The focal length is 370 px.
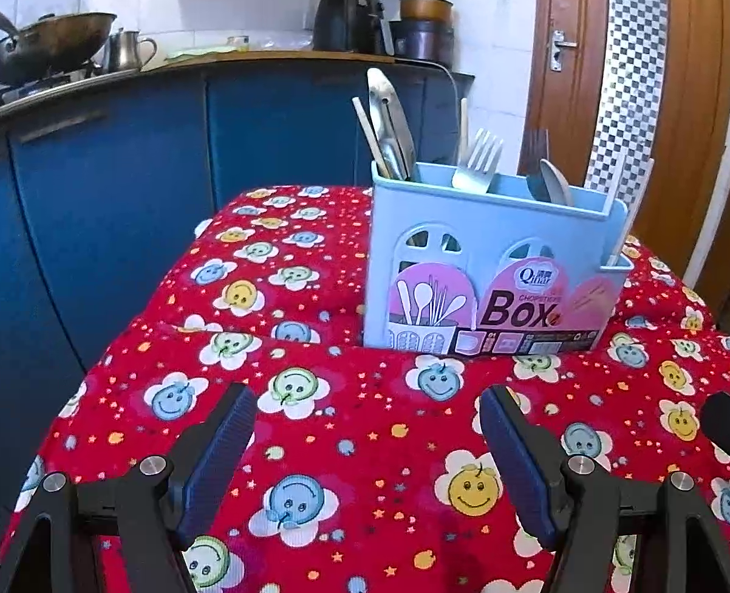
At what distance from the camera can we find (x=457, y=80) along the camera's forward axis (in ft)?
4.458

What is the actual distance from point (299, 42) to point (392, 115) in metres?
1.061

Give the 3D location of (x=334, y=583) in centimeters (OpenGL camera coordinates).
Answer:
(-1.3, -11.9, -12.2)

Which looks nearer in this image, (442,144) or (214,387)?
(214,387)

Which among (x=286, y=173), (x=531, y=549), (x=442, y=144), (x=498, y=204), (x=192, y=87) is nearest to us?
(x=531, y=549)

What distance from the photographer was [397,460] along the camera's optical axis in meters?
0.177

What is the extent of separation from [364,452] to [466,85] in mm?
1646

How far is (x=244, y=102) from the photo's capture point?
26.08 inches

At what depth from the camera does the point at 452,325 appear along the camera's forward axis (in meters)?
0.231

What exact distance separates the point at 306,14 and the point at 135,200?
115.8cm

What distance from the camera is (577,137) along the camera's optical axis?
4.083 feet

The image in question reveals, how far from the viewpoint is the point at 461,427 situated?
19.4cm

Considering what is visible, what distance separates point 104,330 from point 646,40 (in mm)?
1912

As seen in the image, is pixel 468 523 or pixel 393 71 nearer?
pixel 468 523

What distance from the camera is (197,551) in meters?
0.126

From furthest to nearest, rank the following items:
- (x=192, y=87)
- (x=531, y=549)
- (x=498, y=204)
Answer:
(x=192, y=87)
(x=498, y=204)
(x=531, y=549)

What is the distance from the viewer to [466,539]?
139 millimetres

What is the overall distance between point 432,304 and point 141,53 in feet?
3.514

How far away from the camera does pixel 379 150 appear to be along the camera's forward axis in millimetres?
230

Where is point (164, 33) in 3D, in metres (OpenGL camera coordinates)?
(-0.618, 0.797, -0.812)

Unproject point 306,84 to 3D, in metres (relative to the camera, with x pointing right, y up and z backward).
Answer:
(-0.139, 0.493, -0.768)

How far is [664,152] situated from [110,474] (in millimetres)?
1719

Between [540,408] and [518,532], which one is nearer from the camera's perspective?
[518,532]
